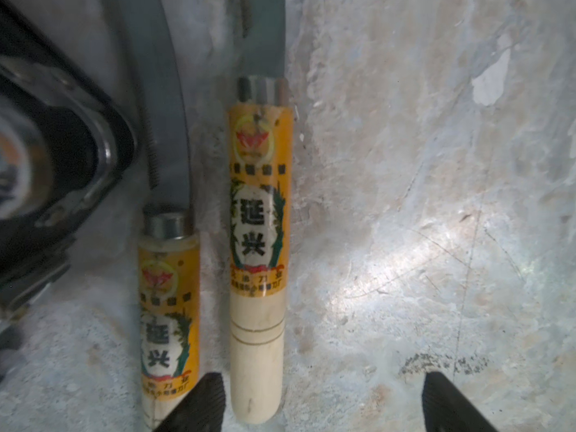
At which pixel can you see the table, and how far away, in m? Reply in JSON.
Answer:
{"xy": [488, 230], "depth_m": 0.126}

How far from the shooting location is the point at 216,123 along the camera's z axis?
10.9 centimetres

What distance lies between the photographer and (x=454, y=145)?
113 mm

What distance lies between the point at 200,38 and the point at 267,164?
0.155 ft

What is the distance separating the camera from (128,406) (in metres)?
0.153

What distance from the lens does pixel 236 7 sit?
0.321 ft

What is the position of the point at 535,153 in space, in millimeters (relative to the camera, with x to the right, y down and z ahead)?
(114, -27, 114)

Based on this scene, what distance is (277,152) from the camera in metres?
0.093

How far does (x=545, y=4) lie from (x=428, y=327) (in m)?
0.144

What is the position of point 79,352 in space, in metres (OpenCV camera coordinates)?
(-0.096, 0.060, 0.141)

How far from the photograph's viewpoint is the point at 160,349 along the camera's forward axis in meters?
0.114

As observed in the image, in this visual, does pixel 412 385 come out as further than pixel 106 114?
Yes

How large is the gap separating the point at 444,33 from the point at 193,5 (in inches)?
3.55

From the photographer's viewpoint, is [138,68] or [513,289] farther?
[513,289]

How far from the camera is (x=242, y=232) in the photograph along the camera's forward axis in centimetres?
10.1

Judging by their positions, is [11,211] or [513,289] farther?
[513,289]

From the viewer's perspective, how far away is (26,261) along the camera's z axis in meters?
0.083

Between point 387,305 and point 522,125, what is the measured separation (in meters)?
0.100
